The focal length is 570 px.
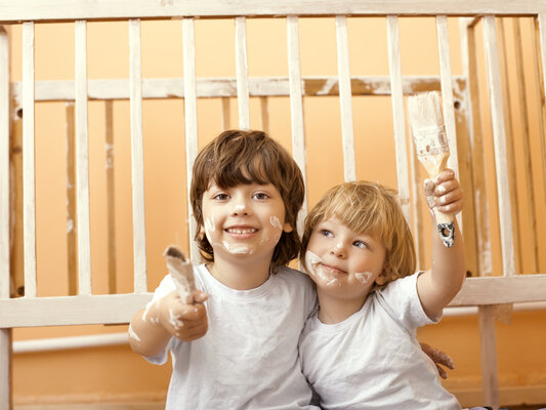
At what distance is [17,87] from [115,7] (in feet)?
1.78

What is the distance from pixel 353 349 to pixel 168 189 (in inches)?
40.8

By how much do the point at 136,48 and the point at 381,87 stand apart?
2.50ft

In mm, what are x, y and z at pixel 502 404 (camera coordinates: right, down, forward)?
(642, 558, 1600)

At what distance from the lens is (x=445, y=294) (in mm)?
865

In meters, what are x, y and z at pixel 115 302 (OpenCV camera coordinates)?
(-0.29, 0.18, 1.04)

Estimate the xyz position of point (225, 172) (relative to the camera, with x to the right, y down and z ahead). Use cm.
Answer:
(-7, -5, 90)

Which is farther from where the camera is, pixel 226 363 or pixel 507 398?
pixel 507 398

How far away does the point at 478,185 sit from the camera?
1.55m

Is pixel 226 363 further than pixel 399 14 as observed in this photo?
No

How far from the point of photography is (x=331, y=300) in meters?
0.96

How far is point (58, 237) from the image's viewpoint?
1799 millimetres

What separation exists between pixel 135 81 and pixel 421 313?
66 centimetres

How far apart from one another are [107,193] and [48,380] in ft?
2.01

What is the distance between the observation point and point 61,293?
1784 millimetres

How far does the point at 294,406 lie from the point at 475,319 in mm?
1102

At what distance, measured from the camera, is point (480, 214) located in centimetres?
153

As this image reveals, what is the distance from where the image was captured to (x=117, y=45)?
188 centimetres

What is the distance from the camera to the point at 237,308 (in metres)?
0.91

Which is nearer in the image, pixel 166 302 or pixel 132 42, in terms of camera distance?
pixel 166 302

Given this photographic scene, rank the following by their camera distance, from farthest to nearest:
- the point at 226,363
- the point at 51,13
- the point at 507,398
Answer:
1. the point at 507,398
2. the point at 51,13
3. the point at 226,363

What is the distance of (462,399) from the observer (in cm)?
163

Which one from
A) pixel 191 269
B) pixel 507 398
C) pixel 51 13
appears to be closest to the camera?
pixel 191 269
